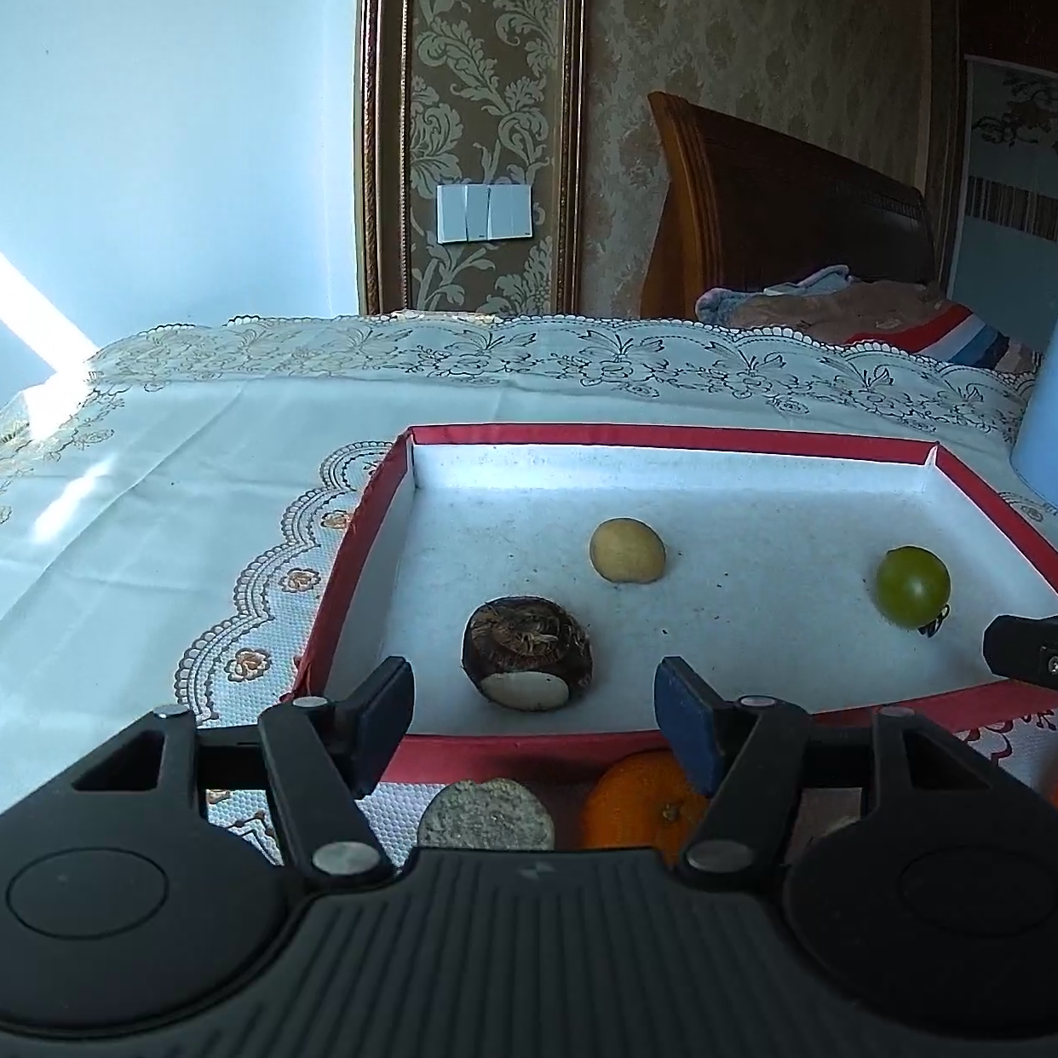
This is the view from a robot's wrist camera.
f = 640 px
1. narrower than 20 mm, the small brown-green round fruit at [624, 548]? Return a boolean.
False
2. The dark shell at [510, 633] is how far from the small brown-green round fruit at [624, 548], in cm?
Approximately 7.2 cm
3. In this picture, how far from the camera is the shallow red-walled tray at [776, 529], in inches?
Approximately 11.9 in
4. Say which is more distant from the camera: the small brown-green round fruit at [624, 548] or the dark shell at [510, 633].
The small brown-green round fruit
